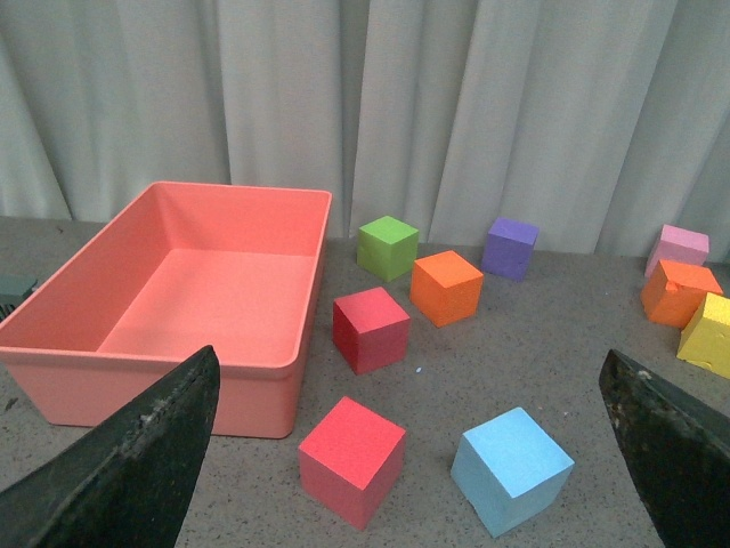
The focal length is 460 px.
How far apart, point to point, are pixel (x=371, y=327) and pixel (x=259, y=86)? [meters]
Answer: 0.378m
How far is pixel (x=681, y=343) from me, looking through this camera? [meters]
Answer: 0.535m
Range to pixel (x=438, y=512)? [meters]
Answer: 0.358m
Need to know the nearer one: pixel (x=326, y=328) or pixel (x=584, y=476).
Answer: pixel (x=584, y=476)
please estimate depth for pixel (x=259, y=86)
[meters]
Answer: 0.612m
